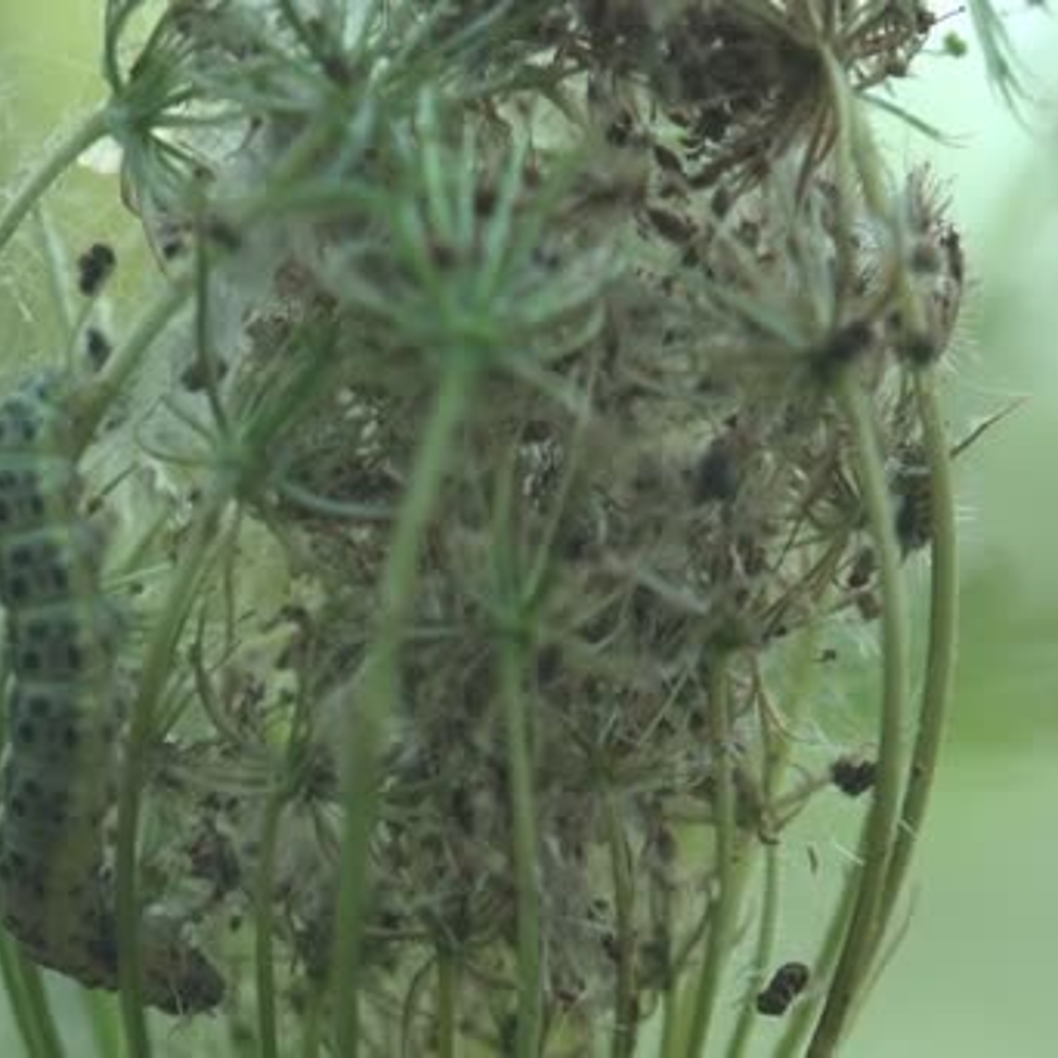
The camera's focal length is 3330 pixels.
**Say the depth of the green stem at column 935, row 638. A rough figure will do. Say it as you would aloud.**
Ten centimetres.

